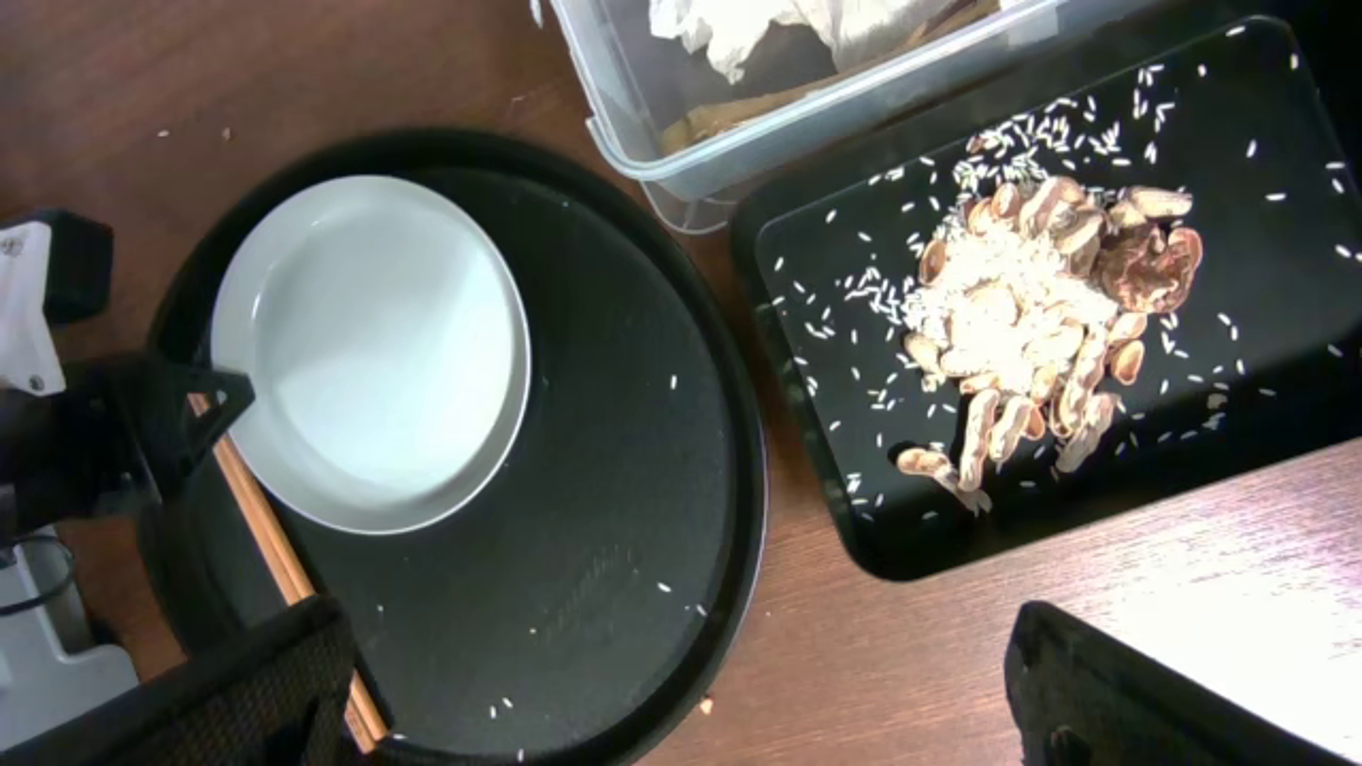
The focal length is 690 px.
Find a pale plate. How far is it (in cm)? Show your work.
Location: (371, 328)
Endpoints: (332, 182), (414, 528)
Size in the image = √((414 − 332)² + (528 − 182)²) = 356 px
Actual size ≈ 19.1 cm
Distance from the camera = focal length × actual size ÷ size in the image = 690 × 19.1 ÷ 356 = 37.0 cm
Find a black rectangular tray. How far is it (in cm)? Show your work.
Location: (1256, 81)
Endpoints: (1026, 68), (1165, 497)
Size in the image = √((1165 − 1026)² + (497 − 68)²) = 451 px
Actual size ≈ 19.5 cm
Distance from the camera = focal length × actual size ÷ size in the image = 690 × 19.5 ÷ 451 = 29.8 cm
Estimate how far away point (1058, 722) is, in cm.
8.2
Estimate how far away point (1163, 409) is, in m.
0.31
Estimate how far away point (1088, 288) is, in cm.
31.2
